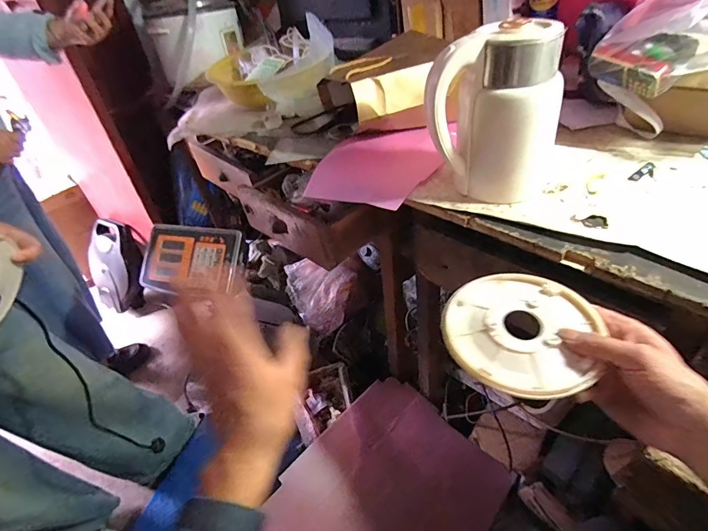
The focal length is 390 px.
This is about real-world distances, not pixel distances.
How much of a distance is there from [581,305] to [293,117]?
832 mm

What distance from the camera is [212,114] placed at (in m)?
1.056

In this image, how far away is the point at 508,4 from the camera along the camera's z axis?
0.827m

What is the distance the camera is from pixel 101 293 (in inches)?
65.79

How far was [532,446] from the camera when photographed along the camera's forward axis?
91.8 cm

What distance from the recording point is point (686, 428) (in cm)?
30.5

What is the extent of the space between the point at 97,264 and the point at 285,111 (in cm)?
117.0

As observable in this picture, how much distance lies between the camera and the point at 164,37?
1.165 meters

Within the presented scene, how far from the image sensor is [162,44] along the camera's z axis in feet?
3.888

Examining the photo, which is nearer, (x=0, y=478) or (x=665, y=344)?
(x=665, y=344)

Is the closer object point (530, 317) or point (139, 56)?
point (530, 317)

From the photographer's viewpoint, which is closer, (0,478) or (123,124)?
(0,478)

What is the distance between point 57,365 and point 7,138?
535mm

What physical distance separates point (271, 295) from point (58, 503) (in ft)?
2.482

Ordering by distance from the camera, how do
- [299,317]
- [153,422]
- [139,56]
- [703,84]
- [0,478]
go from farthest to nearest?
[139,56]
[299,317]
[153,422]
[0,478]
[703,84]

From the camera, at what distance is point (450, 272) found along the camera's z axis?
0.724 meters

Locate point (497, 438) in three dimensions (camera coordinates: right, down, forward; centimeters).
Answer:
(35.1, 42.1, 94.9)

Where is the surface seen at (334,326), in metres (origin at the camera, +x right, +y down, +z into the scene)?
(-0.066, 0.205, 1.308)

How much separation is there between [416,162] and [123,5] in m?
1.473

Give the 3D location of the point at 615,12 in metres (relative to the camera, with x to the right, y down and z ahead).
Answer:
(0.488, -0.473, 0.728)

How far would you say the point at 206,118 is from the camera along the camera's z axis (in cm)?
105.3

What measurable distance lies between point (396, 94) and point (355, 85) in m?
0.079

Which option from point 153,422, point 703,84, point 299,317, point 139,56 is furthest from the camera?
point 139,56
